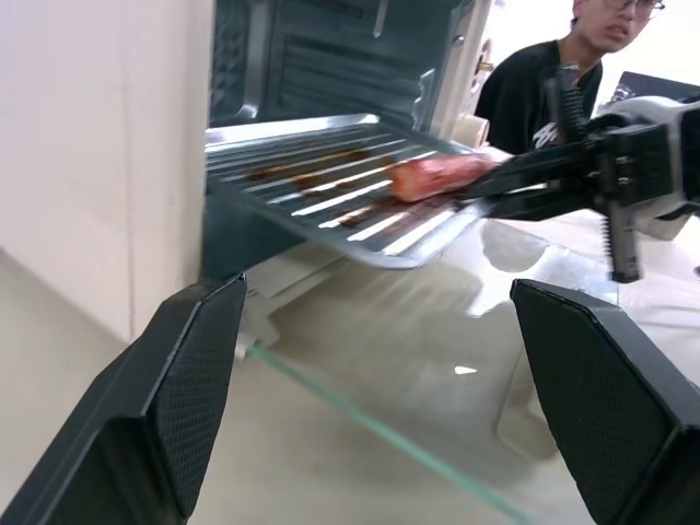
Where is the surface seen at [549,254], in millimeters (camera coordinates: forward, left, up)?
(411, -191, 10)

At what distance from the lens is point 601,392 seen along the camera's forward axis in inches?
2.73

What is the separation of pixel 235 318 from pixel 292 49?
40.3 centimetres

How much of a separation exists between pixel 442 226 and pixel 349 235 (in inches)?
1.91

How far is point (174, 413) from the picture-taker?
6.3 cm

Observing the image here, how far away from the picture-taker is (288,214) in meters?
0.167

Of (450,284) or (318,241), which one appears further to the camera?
(450,284)

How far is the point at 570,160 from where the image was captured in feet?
0.696

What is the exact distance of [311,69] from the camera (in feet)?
1.399

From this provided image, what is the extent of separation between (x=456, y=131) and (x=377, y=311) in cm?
17.7

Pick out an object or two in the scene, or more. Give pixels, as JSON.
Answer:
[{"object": "dark shirt", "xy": [525, 94]}]

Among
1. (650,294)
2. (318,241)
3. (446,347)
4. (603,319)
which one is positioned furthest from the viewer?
(650,294)

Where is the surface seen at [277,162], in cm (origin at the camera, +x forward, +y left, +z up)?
(23.5, 3.9, 5.6)

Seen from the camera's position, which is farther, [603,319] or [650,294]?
[650,294]

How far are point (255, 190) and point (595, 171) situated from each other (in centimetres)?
16.4

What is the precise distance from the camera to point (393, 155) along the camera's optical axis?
277mm

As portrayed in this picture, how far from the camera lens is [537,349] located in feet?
0.299

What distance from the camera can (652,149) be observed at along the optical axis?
19.7 centimetres
